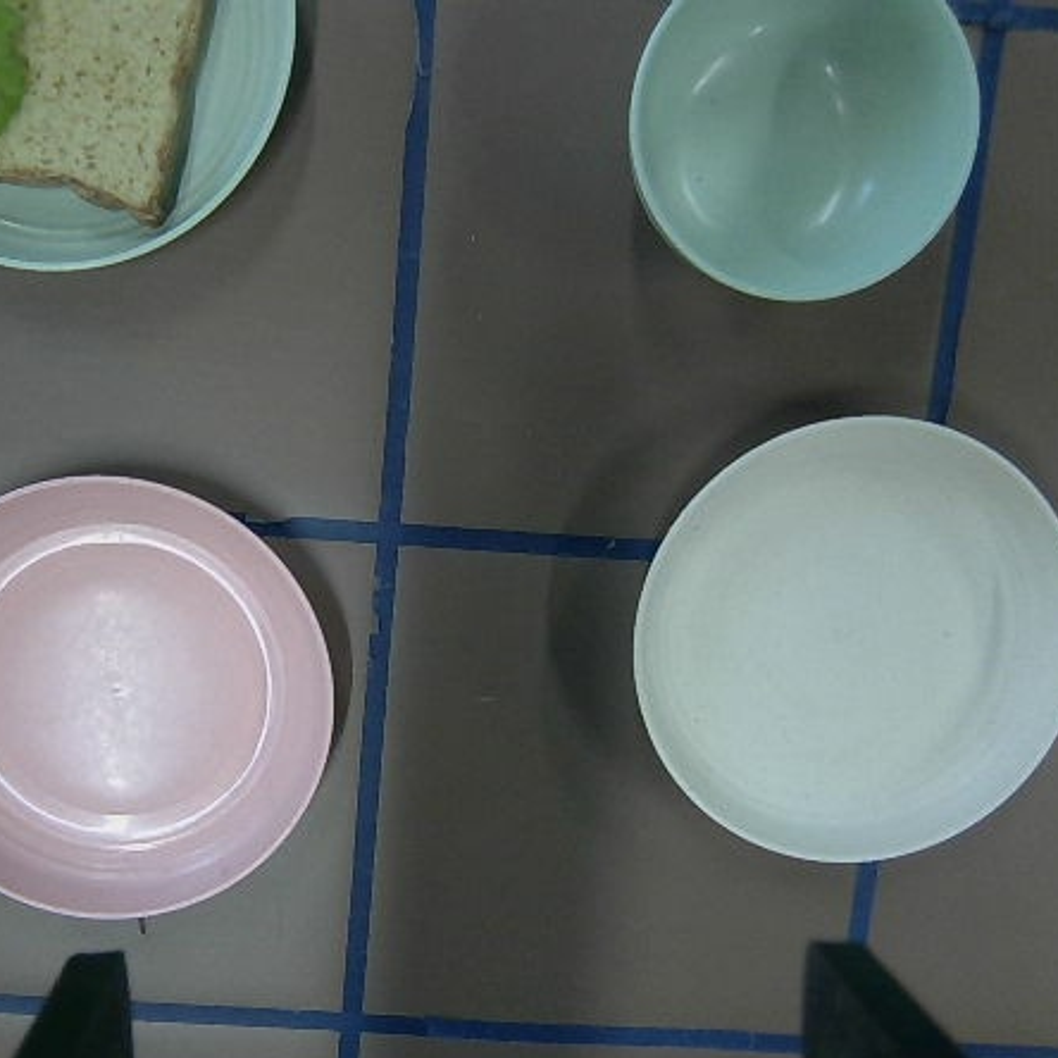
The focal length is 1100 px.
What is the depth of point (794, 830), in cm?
50.8
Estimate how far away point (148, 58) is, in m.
0.45
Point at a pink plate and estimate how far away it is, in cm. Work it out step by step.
Location: (106, 716)
Opposite edges: (103, 477), (103, 916)
Size in pixels = 916 − 477 = 439 px
Real size ≈ 20.4 cm
Depth = focal length × real size / size in pixels = 1100 × 20.4 / 439 = 51.1 cm
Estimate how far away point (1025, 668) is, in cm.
50.0
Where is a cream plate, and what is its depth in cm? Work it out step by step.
Location: (861, 618)
Opposite edges: (859, 418), (859, 859)
Size in pixels = 859 − 418 = 441 px
Real size ≈ 20.0 cm
Depth = focal length × real size / size in pixels = 1100 × 20.0 / 441 = 49.9 cm
